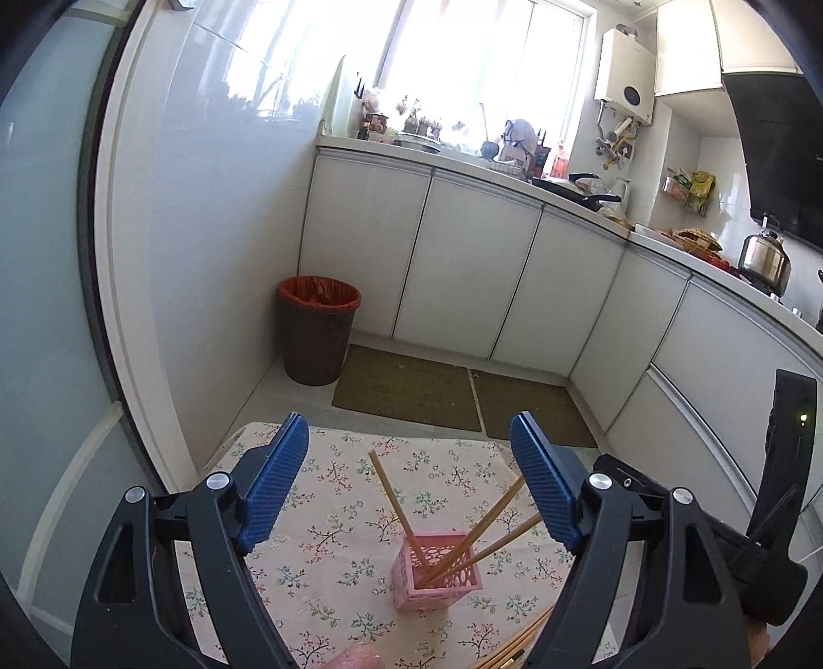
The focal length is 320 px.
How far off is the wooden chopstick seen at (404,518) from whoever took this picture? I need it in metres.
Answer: 0.281 m.
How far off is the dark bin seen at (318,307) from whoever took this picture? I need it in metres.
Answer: 0.854 m.
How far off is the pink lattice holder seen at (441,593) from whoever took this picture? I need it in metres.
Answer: 0.235 m.
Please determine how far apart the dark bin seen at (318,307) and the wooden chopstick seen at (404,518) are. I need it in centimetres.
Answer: 67.8 cm.
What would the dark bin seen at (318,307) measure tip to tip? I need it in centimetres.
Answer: 37.3 cm.
